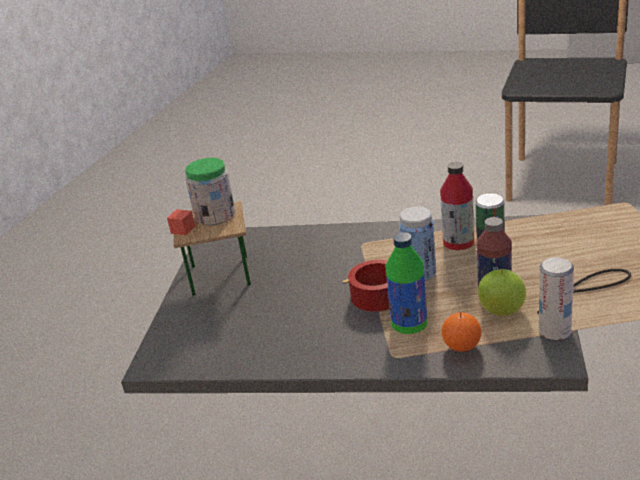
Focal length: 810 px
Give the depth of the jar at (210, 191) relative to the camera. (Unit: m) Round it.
1.5
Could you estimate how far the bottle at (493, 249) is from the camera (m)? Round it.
1.4
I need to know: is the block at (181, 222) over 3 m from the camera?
No
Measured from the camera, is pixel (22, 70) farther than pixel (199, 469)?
Yes
